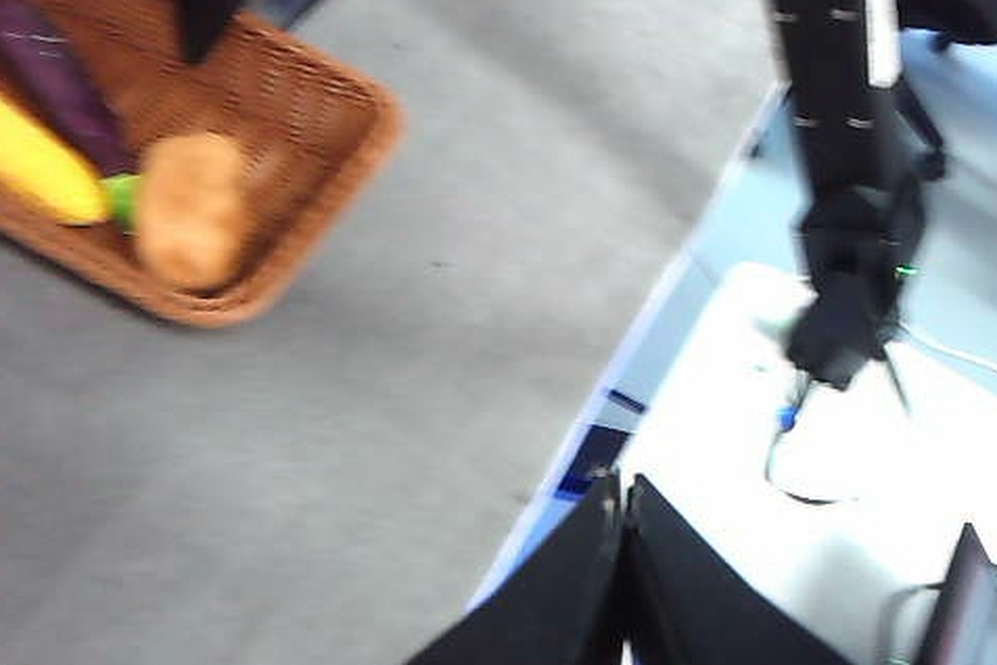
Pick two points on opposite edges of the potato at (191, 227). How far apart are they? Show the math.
Real span ≈ 9.2 cm
Edges: (182, 289), (206, 132)
Span in the image = sqrt((206 - 182)^2 + (289 - 132)^2) = 159 px
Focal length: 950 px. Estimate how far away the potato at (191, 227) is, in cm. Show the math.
Depth = focal length * real span / span in the image = 950 * 9.2 / 159 = 55.0 cm
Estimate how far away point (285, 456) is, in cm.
51.8
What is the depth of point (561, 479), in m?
0.560
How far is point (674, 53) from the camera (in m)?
0.776
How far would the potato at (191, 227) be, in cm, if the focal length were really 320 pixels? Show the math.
Depth = focal length * real span / span in the image = 320 * 9.2 / 159 = 18.5 cm
